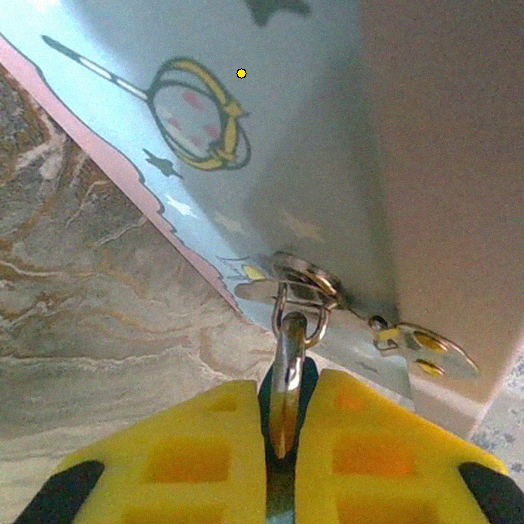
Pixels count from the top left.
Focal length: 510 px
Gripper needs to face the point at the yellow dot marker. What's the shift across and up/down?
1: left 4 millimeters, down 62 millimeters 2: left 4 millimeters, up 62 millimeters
2: left 4 millimeters, up 62 millimeters
